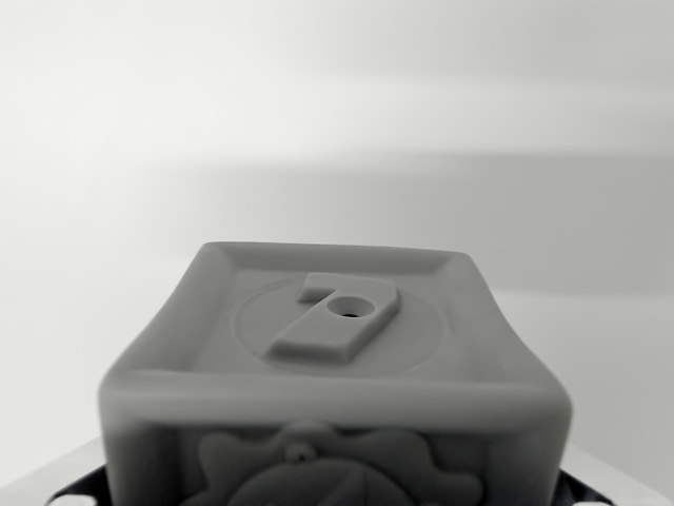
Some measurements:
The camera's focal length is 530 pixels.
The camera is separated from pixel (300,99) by 20.5 centimetres.
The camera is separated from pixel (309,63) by 20.1 centimetres.
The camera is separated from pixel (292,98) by 20.5 centimetres.
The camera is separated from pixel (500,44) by 19.9 centimetres.
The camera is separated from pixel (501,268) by 22.4 centimetres.
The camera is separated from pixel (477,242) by 22.1 centimetres.
